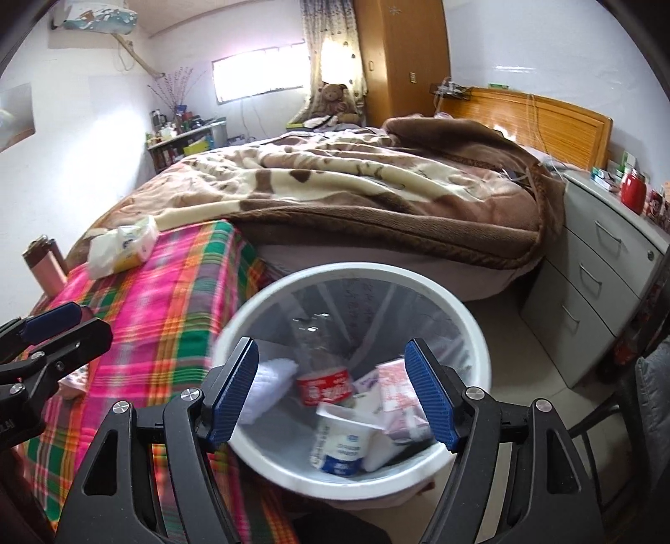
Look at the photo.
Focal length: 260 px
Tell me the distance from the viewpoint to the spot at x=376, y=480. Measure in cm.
Roughly 12 centimeters.
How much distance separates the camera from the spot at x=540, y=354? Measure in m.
It's about 0.65 meters away.
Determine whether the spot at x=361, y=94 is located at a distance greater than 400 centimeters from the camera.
no
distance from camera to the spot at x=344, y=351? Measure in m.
Roughly 0.36 meters from the viewpoint.
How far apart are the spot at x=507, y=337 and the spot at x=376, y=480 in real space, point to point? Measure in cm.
Just about 87 centimeters.
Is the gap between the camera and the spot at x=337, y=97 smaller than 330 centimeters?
yes
